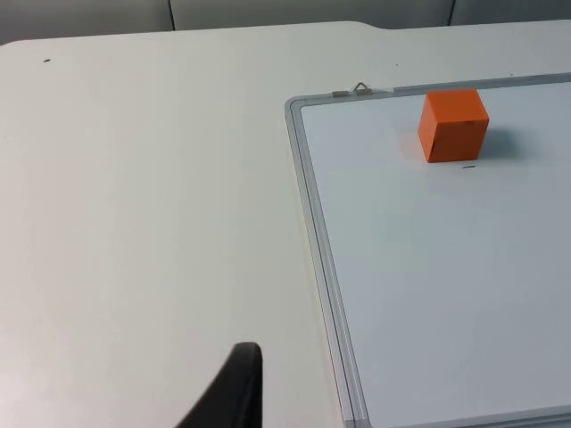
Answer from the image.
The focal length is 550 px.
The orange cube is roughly seven centimetres across.
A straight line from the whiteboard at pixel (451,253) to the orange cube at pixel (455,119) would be thirteen centimetres long.
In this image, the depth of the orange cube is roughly fifty-one centimetres.
